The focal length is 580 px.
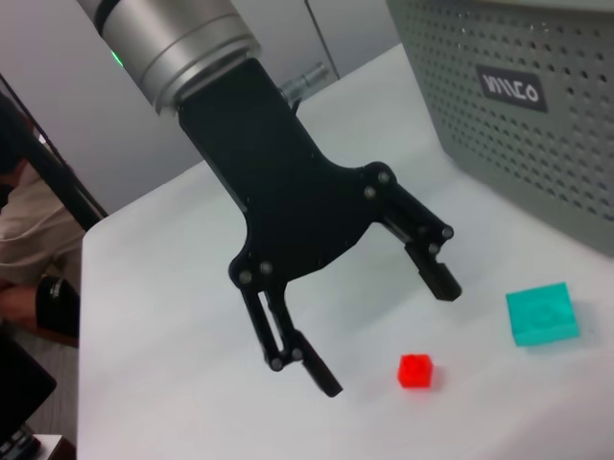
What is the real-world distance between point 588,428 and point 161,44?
0.245 metres

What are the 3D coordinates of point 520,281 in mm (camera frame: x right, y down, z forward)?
(122, 29, 345)

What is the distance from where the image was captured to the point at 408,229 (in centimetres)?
27.3

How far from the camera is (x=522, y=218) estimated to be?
1.266ft

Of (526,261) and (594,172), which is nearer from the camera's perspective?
(594,172)

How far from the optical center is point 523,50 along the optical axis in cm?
28.3

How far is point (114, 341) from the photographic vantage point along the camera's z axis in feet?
1.602

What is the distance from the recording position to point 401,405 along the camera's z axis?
314 mm

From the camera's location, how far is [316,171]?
0.254 metres

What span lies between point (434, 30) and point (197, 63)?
0.184 meters

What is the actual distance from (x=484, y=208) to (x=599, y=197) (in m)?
0.117

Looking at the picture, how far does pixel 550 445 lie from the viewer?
26.3 cm

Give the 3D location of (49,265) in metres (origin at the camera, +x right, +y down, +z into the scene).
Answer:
(-0.623, 0.078, 1.387)

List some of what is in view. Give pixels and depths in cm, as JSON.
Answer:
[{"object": "small red block", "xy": [415, 369], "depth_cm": 31.8}]

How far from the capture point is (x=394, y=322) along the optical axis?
1.195 feet

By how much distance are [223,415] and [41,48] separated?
58.6cm

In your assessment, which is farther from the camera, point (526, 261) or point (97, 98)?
point (97, 98)

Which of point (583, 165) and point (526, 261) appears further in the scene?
point (526, 261)
